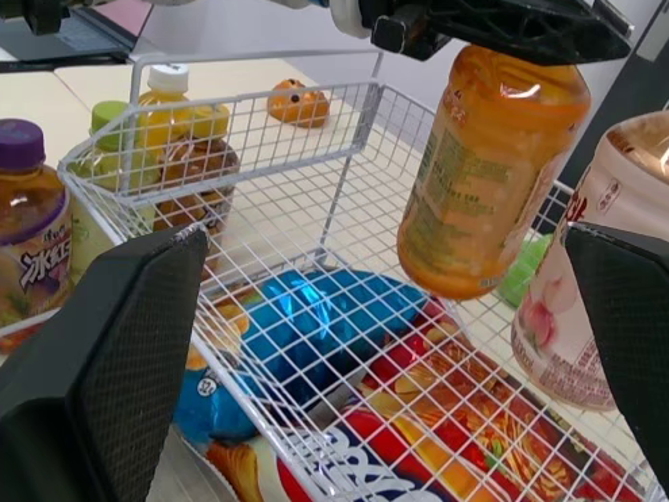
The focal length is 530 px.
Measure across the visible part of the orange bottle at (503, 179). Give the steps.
Real span ≈ 5.3 cm
Endpoints: (424, 154), (546, 194)
Apparent span = √((546 - 424)² + (194 - 154)²) = 128 px
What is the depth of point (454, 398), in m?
0.31
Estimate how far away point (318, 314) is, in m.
0.32
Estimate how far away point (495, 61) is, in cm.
20.0
